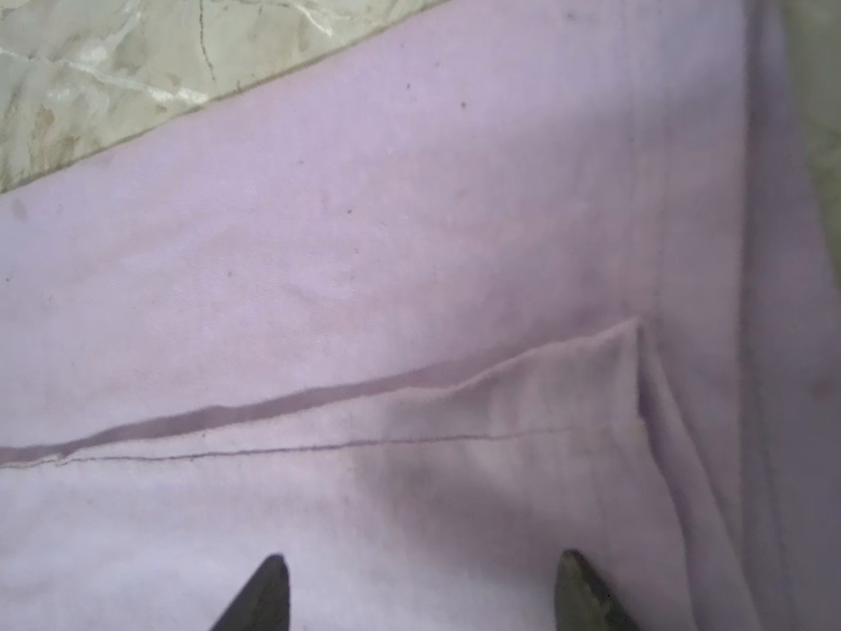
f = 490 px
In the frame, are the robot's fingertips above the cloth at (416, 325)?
No.
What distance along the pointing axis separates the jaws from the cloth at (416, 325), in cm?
That'd be 4.2 cm.
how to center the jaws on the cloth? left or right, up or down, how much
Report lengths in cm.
Move 0.0 cm to the left and 2.9 cm up to align with the cloth.
